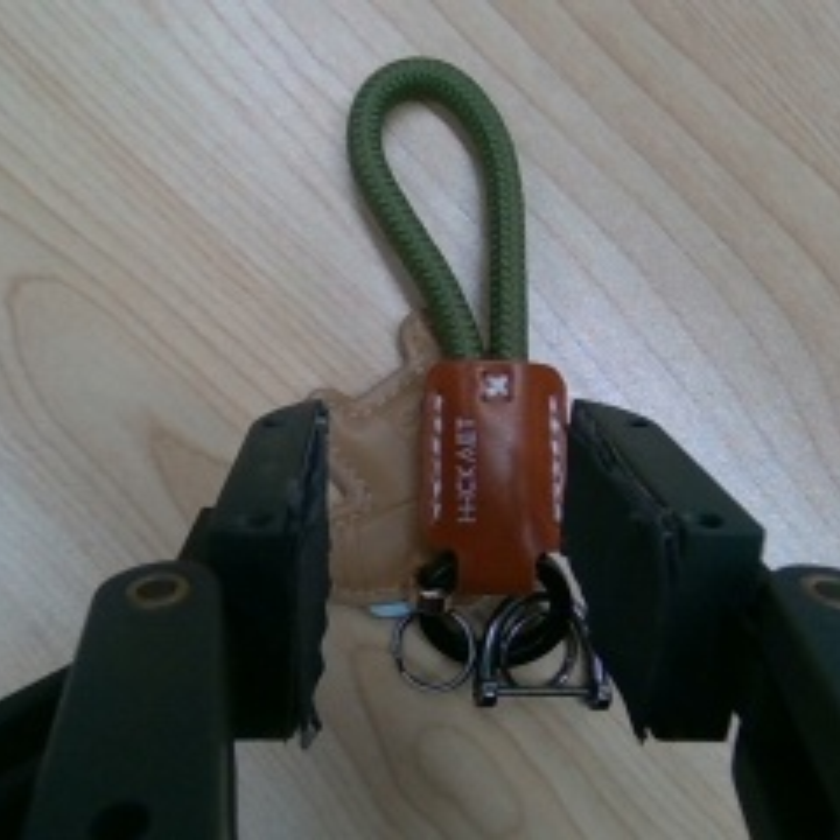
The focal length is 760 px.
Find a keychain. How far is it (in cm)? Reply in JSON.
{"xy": [491, 428], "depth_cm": 13.0}
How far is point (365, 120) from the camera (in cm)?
14.8
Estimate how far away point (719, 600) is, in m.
0.074
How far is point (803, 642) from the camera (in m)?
0.063
